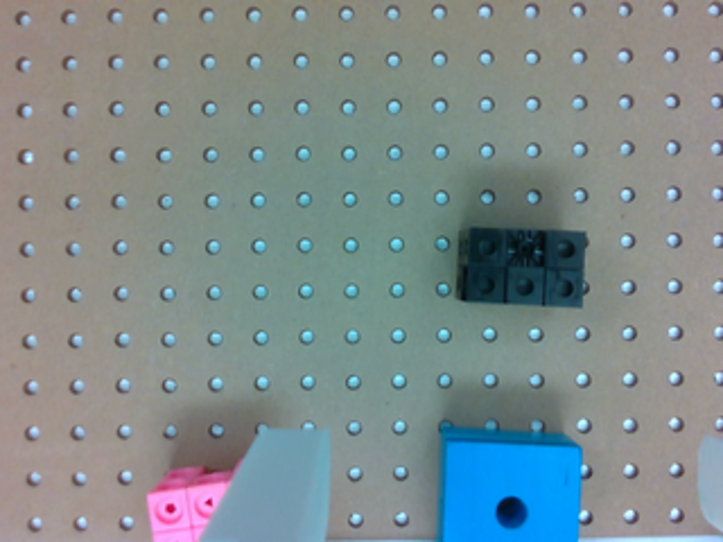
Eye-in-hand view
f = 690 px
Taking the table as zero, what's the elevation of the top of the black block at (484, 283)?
~1.5 in.
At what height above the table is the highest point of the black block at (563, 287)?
~1.5 in.
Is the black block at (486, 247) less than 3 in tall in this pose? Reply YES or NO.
YES.
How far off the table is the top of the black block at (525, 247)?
~1.5 in.
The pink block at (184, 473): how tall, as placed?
~0.7 in.
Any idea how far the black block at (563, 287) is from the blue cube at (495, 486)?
~4.2 in.
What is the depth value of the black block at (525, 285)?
~13.7 in.
